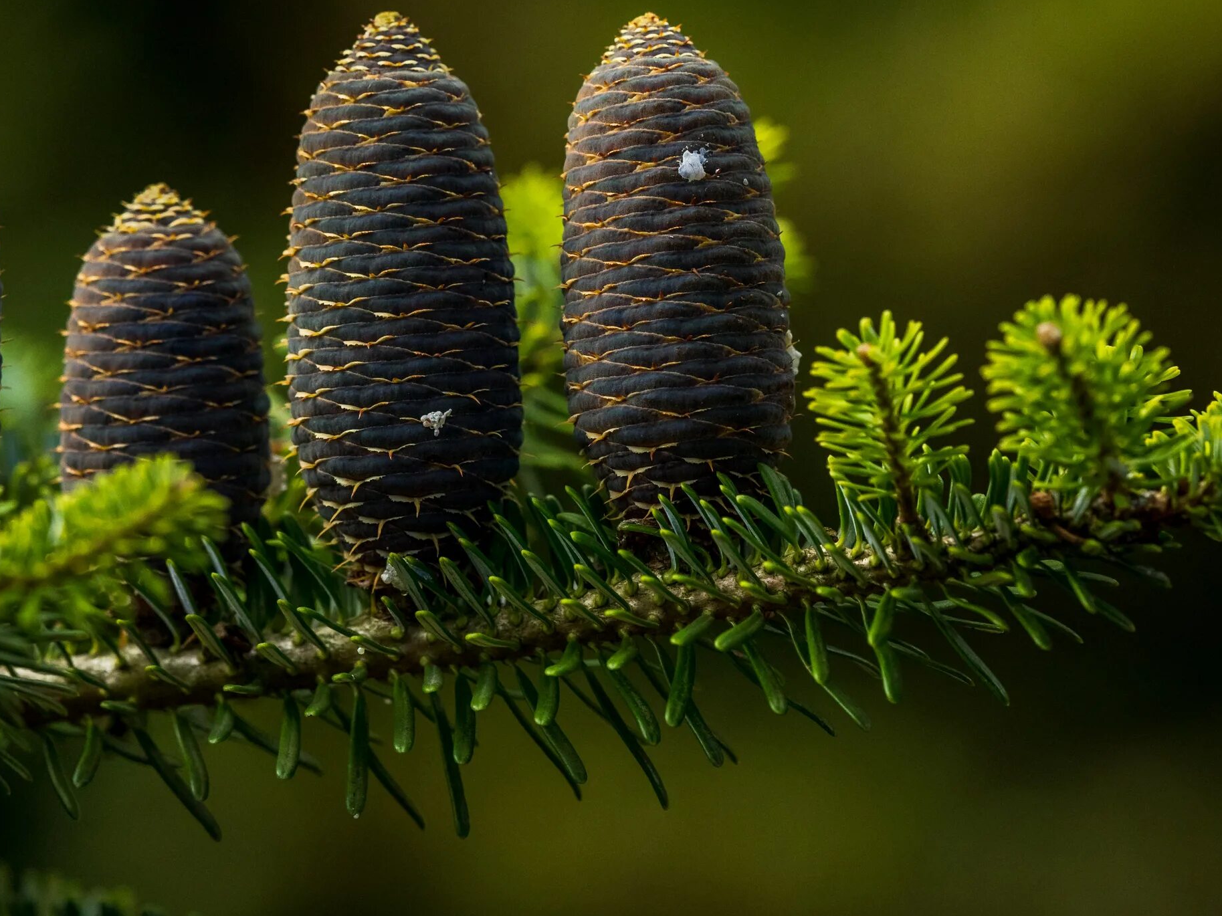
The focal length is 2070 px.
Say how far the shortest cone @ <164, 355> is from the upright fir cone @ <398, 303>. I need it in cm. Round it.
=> About 3 centimeters.
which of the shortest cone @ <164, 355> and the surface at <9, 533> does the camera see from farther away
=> The shortest cone @ <164, 355>.
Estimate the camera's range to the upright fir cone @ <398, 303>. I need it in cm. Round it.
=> About 24 centimeters.
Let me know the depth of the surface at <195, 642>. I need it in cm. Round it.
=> About 25 centimeters.
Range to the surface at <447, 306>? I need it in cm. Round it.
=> About 24 centimeters.
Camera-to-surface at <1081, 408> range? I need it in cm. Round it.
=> About 20 centimeters.
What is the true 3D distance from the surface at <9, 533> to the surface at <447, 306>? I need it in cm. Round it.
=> About 7 centimeters.
